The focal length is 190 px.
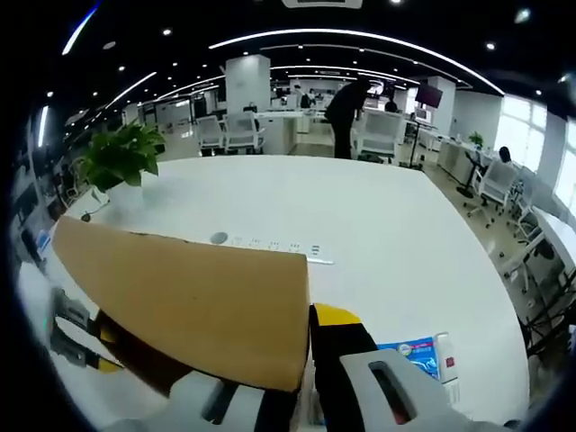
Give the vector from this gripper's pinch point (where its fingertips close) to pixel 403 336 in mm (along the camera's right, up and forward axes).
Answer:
(142, -121, 90)

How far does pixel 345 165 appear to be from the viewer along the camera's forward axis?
775mm

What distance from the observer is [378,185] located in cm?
61.9

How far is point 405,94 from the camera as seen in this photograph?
12.287 feet

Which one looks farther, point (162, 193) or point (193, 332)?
point (162, 193)

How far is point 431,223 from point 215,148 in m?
3.06

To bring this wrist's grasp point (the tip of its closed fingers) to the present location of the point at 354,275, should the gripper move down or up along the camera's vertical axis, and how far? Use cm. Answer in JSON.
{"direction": "down", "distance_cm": 4.5}

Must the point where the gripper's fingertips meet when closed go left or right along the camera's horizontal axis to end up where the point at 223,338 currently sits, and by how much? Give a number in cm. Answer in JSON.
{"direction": "left", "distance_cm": 4.6}

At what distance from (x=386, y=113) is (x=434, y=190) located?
1.58m

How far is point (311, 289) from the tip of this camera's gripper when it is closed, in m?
0.18

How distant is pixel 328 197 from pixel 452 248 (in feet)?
1.22

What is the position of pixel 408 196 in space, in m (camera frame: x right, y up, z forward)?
(0.354, 0.077, 0.564)

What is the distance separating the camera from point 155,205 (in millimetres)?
515

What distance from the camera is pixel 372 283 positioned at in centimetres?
30.6

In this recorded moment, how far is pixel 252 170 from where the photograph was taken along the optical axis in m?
0.72

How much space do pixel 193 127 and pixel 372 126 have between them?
5.16 m

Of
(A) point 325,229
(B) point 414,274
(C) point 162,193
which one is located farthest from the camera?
(C) point 162,193

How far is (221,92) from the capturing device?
440.6 cm

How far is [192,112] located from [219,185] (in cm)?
597.4

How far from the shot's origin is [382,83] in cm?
227.7

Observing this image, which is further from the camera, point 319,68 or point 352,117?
point 319,68

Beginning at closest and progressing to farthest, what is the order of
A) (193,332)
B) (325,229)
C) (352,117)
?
(193,332) → (325,229) → (352,117)

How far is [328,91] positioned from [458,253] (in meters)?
6.01

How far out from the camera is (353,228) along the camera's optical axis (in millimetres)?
431

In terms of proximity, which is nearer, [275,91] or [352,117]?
[352,117]

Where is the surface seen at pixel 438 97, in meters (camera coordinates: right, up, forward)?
(2.280, 2.038, 2.057)

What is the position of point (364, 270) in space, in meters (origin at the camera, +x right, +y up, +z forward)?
(0.116, -0.094, 0.330)
